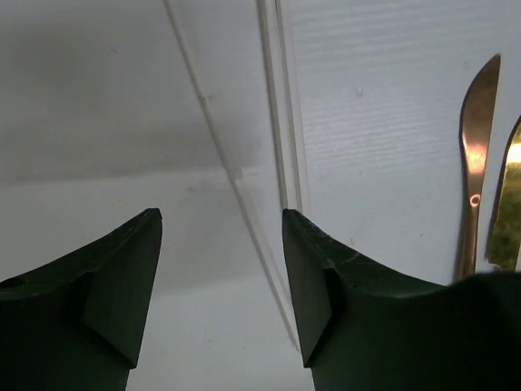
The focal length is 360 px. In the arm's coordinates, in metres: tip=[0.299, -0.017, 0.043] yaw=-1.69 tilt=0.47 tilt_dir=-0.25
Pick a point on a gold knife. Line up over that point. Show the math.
Gold knife: pixel (506, 235)
Spot straight below the gripper: (217, 186)
Offset right in the picture ≈ 0.166 m
Offset up in the picture ≈ -0.040 m
Picture right, in the arm's axes = (cos(yaw), sin(yaw)) = (cos(-1.69), sin(-1.69)) = (-0.119, -0.993)
Picture up, in the arm's axes = (-sin(yaw), cos(yaw)) = (0.993, -0.119)
Move = offset right * picture right + offset up * picture up = 0.166 * (-0.119, -0.993) + (-0.040) * (0.993, -0.119) = (-0.059, -0.160) m
Goal = tip + move = (0.299, -0.017) + (-0.059, -0.160) = (0.240, -0.177) m
Length of the move = sqrt((-0.059)^2 + (-0.160)^2) = 0.171 m
Lined up before moving (within 0.02 m)? 0.171 >= 0.02, so no
